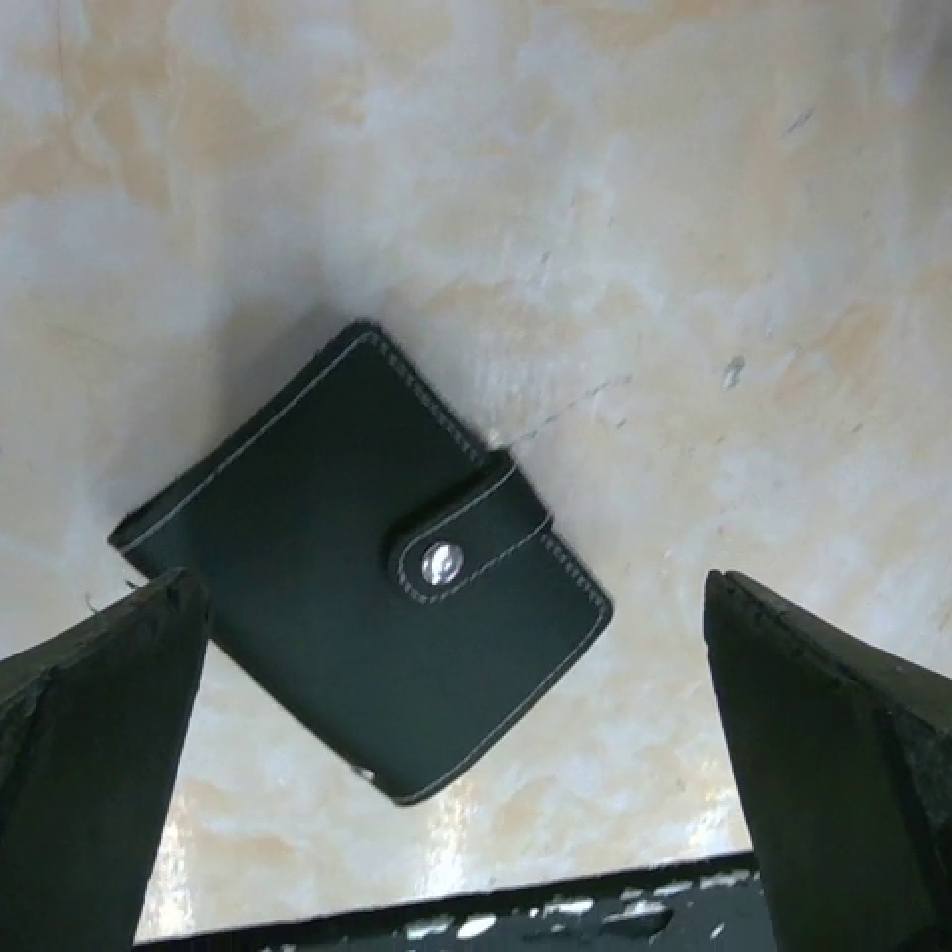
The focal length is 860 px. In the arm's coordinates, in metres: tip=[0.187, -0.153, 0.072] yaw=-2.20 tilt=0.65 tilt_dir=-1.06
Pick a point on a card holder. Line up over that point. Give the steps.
Card holder: pixel (409, 603)
Where the gripper would land: (388, 505)
Error right in the picture ≈ 0.005 m
Error up in the picture ≈ -0.025 m
Picture right, in the arm's axes = (cos(yaw), sin(yaw)) = (cos(-2.20), sin(-2.20)) = (-0.589, -0.808)
Picture up, in the arm's axes = (-sin(yaw), cos(yaw)) = (0.808, -0.589)
Move = error right · picture right + error up · picture up = 0.005 · (-0.589, -0.808) + (-0.025) · (0.808, -0.589) = (-0.023, 0.011) m
Goal = tip + move = (0.187, -0.153) + (-0.023, 0.011) = (0.164, -0.142) m
Distance to move = √((-0.023)² + 0.011²) = 0.025 m
Lined up already (within 0.02 m)? 0.025 ≥ 0.02, so no
